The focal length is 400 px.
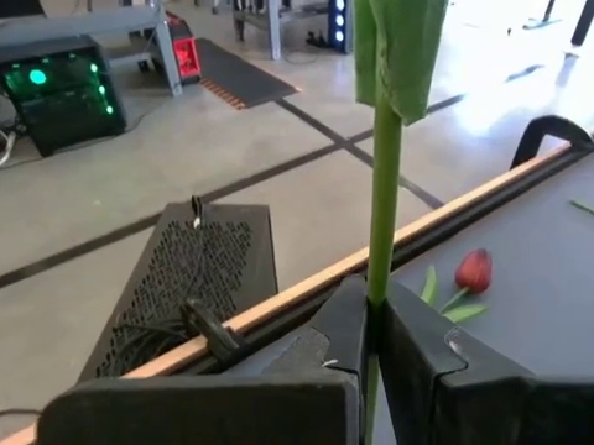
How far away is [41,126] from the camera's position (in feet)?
7.09

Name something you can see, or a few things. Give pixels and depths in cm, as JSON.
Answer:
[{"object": "leaf", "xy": [401, 50], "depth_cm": 6.8}]

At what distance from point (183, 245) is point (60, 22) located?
193.0 centimetres

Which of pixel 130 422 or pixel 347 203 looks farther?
pixel 347 203

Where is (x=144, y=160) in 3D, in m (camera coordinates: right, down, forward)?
(-0.781, -0.322, 2.144)

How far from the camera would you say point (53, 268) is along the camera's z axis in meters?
1.60

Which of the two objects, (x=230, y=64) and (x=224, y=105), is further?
(x=230, y=64)

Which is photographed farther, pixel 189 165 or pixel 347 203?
pixel 189 165

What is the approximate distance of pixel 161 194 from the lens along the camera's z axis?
1.92 m

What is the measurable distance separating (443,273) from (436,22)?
1.282 feet

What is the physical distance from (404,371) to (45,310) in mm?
1652

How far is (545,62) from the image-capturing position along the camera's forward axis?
3.10 m

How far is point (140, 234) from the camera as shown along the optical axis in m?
1.72

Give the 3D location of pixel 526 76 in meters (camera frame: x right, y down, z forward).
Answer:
(1.763, -1.129, 2.917)

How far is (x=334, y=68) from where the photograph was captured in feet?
9.96

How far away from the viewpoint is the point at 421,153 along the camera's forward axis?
2134 millimetres

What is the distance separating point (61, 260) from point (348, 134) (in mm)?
1528

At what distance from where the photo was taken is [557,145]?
1.994 ft
